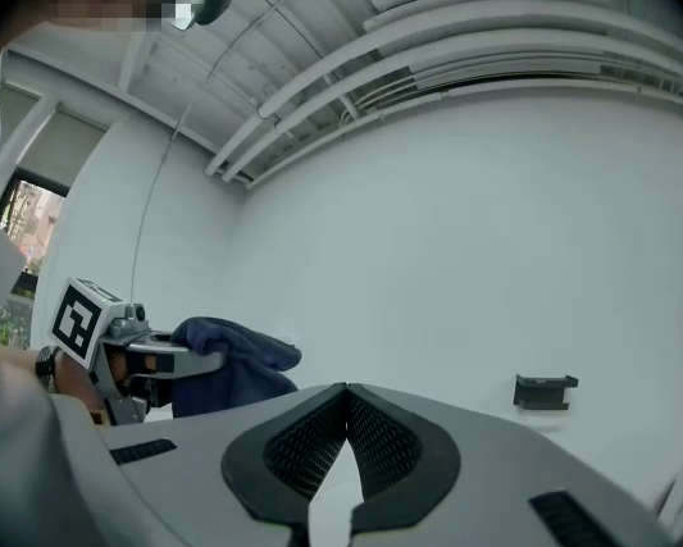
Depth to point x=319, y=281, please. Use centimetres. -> 95.6 centimetres
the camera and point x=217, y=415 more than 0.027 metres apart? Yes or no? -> yes
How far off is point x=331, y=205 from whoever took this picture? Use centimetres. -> 108.8 centimetres
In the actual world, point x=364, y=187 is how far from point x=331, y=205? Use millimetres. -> 215 millimetres
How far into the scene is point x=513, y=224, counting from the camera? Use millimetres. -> 541 millimetres
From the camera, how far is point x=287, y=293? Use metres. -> 1.060 metres
